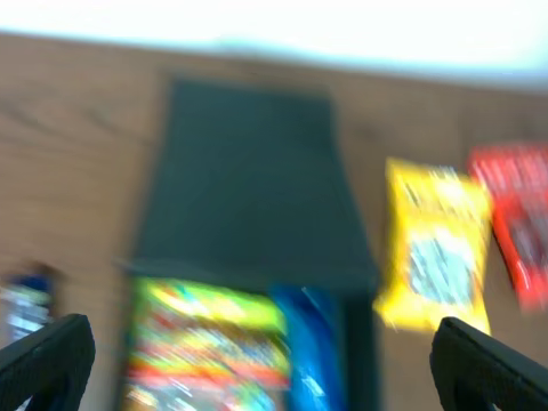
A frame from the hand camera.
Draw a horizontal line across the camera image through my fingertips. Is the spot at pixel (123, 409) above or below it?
below
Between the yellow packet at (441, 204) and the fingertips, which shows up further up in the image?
the yellow packet at (441, 204)
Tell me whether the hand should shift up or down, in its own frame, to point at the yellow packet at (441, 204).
down
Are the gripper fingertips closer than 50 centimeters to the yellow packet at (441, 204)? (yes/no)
yes
